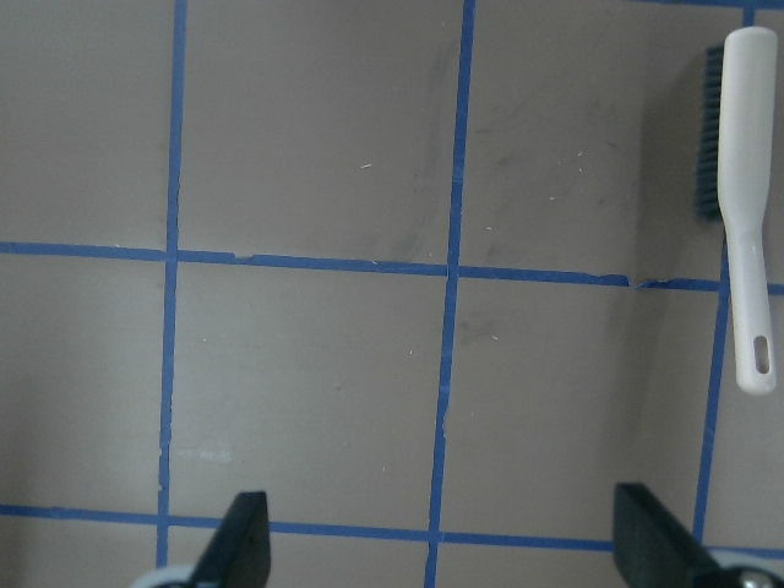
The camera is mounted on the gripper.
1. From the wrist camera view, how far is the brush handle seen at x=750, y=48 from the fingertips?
Roughly 44 centimetres
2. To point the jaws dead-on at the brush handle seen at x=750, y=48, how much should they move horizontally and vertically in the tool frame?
Right by 25 centimetres and up by 22 centimetres
